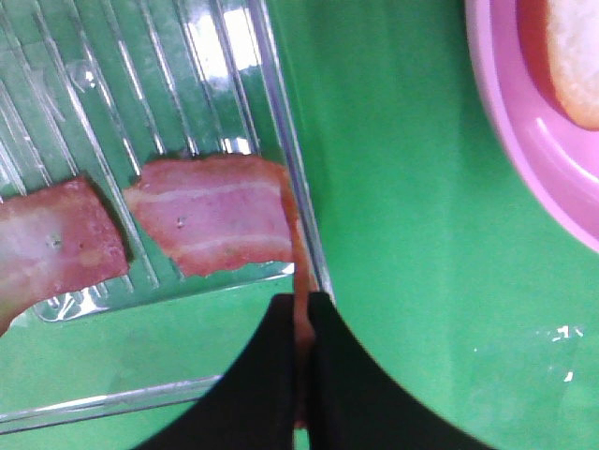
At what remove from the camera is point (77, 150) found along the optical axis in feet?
0.547

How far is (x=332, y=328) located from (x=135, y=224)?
0.360 ft

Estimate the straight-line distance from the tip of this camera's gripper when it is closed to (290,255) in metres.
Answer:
0.062

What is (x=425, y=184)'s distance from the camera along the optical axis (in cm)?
17.7

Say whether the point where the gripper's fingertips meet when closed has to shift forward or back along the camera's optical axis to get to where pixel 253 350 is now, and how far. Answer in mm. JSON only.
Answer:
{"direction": "back", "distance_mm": 32}

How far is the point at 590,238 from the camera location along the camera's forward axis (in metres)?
0.146

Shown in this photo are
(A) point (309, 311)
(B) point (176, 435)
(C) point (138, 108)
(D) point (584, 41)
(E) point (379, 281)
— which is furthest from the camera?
(E) point (379, 281)

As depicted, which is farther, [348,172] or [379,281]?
[379,281]

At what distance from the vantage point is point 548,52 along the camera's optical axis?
132mm

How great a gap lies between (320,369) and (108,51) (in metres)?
0.125

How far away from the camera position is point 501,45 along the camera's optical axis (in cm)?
14.1

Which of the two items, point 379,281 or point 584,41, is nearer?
point 584,41

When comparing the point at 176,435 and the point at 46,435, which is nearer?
the point at 176,435

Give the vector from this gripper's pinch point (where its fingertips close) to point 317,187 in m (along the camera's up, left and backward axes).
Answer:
(0.038, -0.008, -0.055)

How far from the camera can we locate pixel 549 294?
7.89 inches

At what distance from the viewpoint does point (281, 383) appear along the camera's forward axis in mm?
77

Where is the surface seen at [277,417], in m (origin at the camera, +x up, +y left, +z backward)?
(-0.031, 0.003, -0.067)

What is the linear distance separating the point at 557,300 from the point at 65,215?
0.670 ft

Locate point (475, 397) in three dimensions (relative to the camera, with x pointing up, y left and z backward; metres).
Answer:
(-0.094, -0.087, -0.226)

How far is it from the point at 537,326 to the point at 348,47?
0.149 m

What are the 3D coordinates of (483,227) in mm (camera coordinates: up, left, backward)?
(-9, -74, -185)

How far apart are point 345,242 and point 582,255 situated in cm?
9.8

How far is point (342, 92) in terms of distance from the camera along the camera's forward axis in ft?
0.527

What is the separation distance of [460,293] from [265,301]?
0.084 meters

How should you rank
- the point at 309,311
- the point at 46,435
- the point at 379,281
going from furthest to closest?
the point at 46,435, the point at 379,281, the point at 309,311

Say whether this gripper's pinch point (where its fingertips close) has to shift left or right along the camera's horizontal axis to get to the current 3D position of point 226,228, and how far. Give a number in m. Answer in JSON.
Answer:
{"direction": "left", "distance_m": 0.027}

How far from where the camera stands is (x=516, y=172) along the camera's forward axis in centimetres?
17.6
